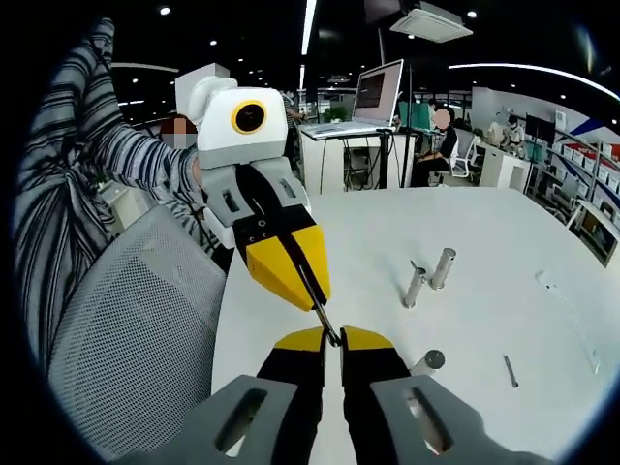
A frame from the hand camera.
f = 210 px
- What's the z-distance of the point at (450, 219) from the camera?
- 42.6 cm
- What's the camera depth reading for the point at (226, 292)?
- 27.6 cm
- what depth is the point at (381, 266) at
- 31.2 cm
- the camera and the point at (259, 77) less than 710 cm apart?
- yep
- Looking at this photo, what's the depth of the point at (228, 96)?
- 10.7 cm
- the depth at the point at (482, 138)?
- 297.3 cm
